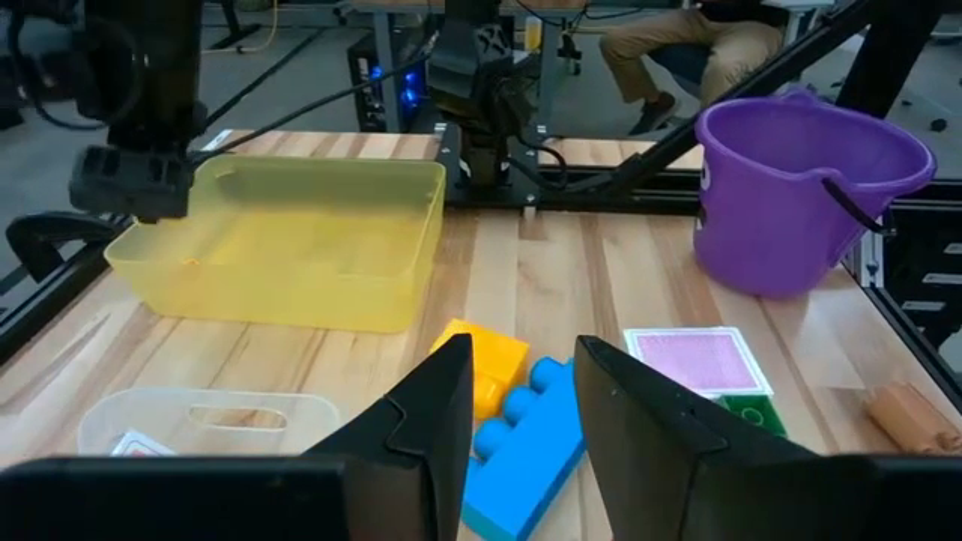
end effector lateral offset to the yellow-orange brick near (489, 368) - left by 0.007 m
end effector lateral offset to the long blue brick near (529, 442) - right by 0.017 m
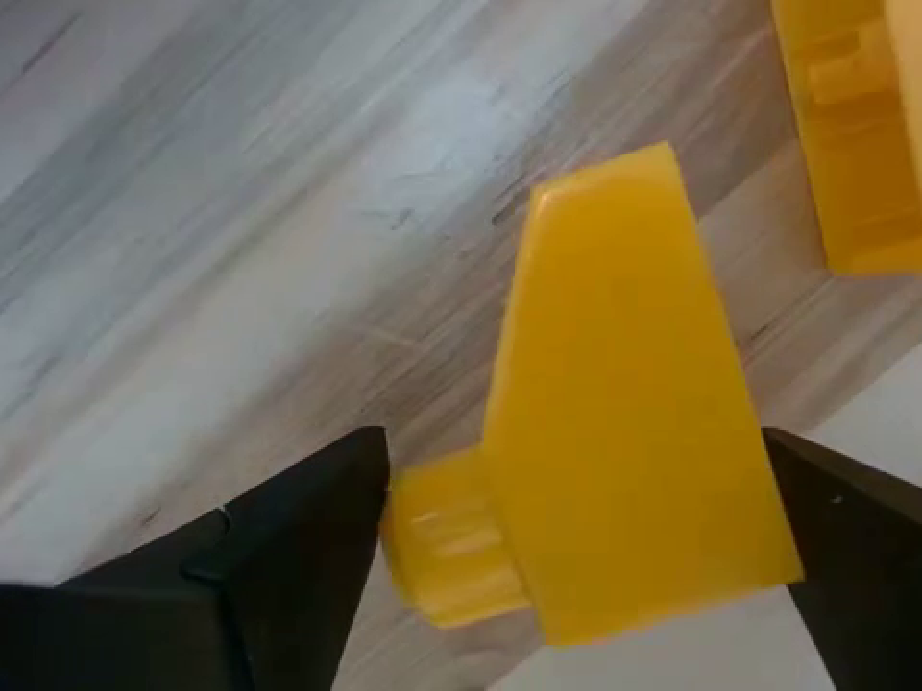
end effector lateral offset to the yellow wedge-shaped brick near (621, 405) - right by 0.004 m
